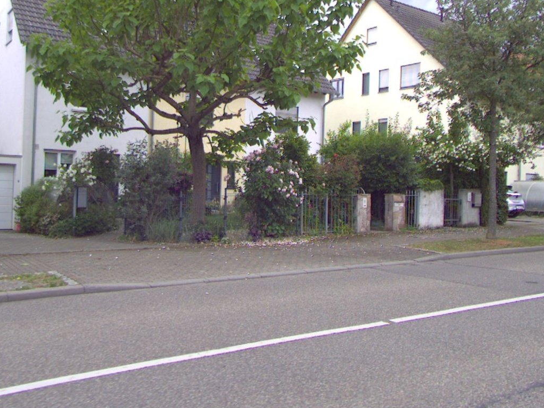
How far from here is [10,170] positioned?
685 inches

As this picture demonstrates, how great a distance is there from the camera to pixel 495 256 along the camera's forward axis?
450 inches

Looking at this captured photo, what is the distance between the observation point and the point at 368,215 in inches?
698

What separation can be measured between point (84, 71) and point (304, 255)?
22.9 feet

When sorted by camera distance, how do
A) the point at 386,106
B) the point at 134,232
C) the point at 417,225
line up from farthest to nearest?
the point at 386,106 → the point at 417,225 → the point at 134,232

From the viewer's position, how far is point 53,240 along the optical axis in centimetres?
1071

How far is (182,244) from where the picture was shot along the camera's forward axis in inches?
427

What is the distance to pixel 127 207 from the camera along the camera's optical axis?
12.3m

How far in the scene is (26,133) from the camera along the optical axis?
17.5 m

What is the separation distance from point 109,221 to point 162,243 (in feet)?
16.7

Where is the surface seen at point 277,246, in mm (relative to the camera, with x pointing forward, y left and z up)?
(11432, -81, -863)

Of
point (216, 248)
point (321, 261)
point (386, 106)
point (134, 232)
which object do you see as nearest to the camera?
point (321, 261)

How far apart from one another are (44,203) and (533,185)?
21943 mm

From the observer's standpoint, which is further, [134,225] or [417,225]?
[417,225]

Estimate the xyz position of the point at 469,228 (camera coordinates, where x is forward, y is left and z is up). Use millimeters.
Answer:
(16299, -5599, -660)

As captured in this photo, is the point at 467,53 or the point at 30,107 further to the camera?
the point at 30,107

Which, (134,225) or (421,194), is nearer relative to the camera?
(134,225)

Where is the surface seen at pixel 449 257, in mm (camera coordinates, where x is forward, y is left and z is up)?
(11172, -3442, -1004)

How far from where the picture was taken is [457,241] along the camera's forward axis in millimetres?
13035

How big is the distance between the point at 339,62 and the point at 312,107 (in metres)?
13.1

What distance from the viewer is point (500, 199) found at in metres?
20.3

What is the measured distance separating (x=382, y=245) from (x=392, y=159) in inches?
204

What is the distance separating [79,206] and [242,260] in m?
7.06
